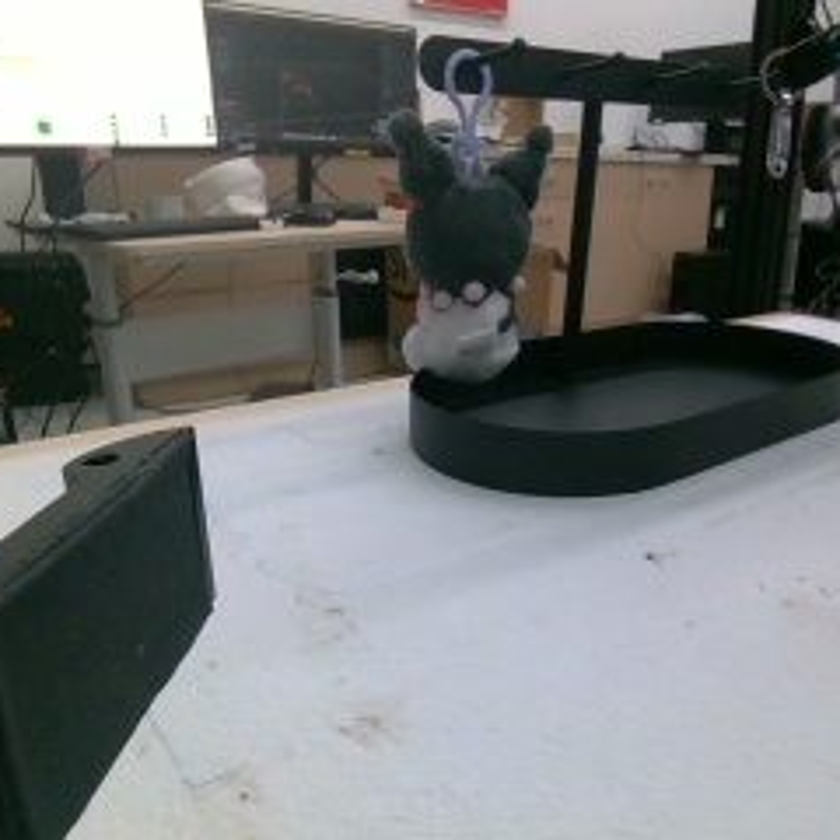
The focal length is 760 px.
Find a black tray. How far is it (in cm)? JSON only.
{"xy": [624, 407], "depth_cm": 45.1}
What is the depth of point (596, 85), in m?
0.418
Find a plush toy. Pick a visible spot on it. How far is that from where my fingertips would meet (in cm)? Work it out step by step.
Where the fingertips would meet: at (558, 470), depth: about 11.4 cm
Plush toy: at (470, 201), depth: about 36.0 cm
Ahead = object depth - fingertip depth = 36.0 - 11.4 = 24.6 cm
Right of the fingertips: about -2.1 cm
Down from the fingertips: about -11.1 cm
Total distance = sqrt(ahead^2 + right^2 + down^2) = sqrt(24.6^2 + (-2.1)^2 + (-11.1)^2) = 27.1 cm
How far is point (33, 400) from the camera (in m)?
2.403
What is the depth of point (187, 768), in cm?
17.9
